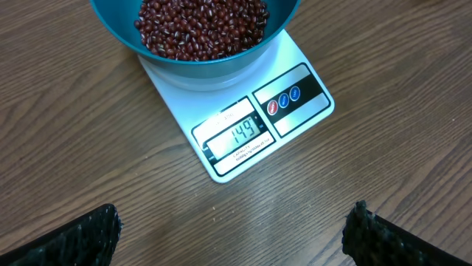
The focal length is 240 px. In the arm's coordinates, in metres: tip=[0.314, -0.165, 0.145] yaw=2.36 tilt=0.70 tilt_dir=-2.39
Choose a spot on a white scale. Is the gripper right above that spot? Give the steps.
White scale: at (240, 119)
Going straight down, the gripper lands at: (231, 203)
Offset right in the picture ≈ 0.007 m
Offset up in the picture ≈ 0.082 m
Picture right, in the arm's axes = (cos(yaw), sin(yaw)) = (cos(2.36), sin(2.36)) = (-0.710, 0.704)
Picture up, in the arm's axes = (-sin(yaw), cos(yaw)) = (-0.704, -0.710)
Move = offset right × picture right + offset up × picture up = 0.007 × (-0.710, 0.704) + 0.082 × (-0.704, -0.710) = (-0.063, -0.053) m
New position = tip + move = (0.314, -0.165) + (-0.063, -0.053) = (0.251, -0.218) m
Distance to move = √((-0.063)² + (-0.053)²) = 0.082 m
Lined up (within 0.02 m)? 0.082 ≥ 0.02, so no
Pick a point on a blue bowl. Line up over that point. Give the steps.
Blue bowl: at (116, 11)
Going straight down, the gripper lands at: (231, 203)
Offset right in the picture ≈ -0.100 m
Offset up in the picture ≈ 0.157 m
Picture right, in the arm's axes = (cos(yaw), sin(yaw)) = (cos(2.36), sin(2.36)) = (-0.710, 0.704)
Picture up, in the arm's axes = (-sin(yaw), cos(yaw)) = (-0.704, -0.710)
Move = offset right × picture right + offset up × picture up = -0.100 × (-0.710, 0.704) + 0.157 × (-0.704, -0.710) = (-0.040, -0.182) m
New position = tip + move = (0.314, -0.165) + (-0.040, -0.182) = (0.274, -0.347) m
Distance to move = √((-0.040)² + (-0.182)²) = 0.186 m
Lined up to begin with (within 0.02 m)? 0.186 ≥ 0.02, so no
